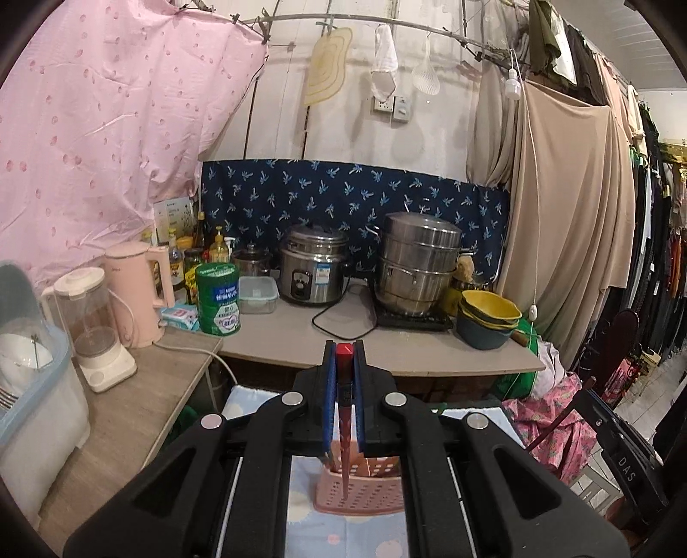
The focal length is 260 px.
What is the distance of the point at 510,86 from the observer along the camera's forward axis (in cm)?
68.5

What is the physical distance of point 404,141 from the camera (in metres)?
1.101

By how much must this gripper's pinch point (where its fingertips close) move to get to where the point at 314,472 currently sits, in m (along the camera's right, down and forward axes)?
(-0.052, 0.304, 0.236)

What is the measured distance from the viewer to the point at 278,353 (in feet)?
2.187

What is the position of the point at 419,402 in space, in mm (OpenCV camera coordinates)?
(25, 40, 77)

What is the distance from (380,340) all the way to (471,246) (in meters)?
0.644

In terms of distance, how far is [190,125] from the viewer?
0.758m

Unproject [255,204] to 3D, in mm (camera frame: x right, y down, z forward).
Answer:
(-392, -326, 1095)

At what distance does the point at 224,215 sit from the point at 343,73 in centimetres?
80.1

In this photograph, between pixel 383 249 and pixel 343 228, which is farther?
pixel 343 228

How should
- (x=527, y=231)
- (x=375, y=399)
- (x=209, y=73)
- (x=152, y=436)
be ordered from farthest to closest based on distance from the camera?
(x=527, y=231)
(x=209, y=73)
(x=152, y=436)
(x=375, y=399)

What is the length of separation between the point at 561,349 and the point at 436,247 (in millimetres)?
1002

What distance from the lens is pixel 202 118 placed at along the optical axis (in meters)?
0.799

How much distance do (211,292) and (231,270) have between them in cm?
8.3

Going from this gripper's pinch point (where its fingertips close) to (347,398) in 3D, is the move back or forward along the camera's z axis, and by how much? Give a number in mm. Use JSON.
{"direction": "back", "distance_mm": 22}

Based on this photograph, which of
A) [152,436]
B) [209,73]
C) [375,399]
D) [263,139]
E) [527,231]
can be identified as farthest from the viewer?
[263,139]

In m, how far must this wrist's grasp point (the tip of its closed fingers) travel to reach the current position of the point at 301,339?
0.635

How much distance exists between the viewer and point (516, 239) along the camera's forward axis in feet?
3.298

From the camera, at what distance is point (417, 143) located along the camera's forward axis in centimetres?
110.5

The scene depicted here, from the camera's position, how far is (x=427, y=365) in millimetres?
694

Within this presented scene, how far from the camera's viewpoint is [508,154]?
95.4cm

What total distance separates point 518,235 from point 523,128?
0.503 metres

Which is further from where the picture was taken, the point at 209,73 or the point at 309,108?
the point at 309,108

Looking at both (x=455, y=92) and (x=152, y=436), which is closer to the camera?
(x=152, y=436)

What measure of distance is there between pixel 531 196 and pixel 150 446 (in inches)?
58.09

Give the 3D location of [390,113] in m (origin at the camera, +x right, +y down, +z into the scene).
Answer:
(0.214, -0.770, 1.045)

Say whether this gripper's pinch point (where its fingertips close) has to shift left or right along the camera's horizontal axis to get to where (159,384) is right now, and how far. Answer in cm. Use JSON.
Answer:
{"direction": "left", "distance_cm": 39.1}
